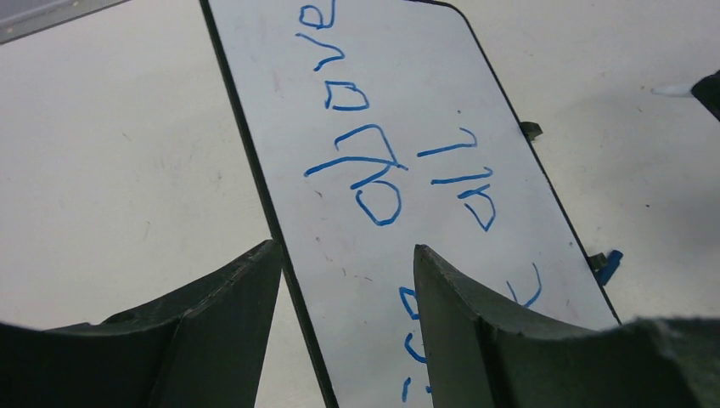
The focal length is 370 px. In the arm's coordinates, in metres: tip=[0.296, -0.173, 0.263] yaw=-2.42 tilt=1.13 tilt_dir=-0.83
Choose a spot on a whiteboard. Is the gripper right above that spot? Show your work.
Whiteboard: pixel (393, 161)
Where the gripper would land: (355, 268)
Offset right in the picture ≈ 0.028 m
Offset up in the picture ≈ 0.086 m
Picture right, in the arm's axes = (cos(yaw), sin(yaw)) = (cos(-2.42), sin(-2.42)) = (-0.751, -0.661)
Picture up, in the arm's axes = (-sin(yaw), cos(yaw)) = (0.661, -0.751)
Move = offset right × picture right + offset up × picture up = 0.028 × (-0.751, -0.661) + 0.086 × (0.661, -0.751) = (0.036, -0.083) m
Target = tip + move = (0.296, -0.173) + (0.036, -0.083) = (0.332, -0.256) m
Length of the move = √(0.036² + (-0.083)²) = 0.090 m
Lined up (within 0.02 m)? 0.090 ≥ 0.02, so no
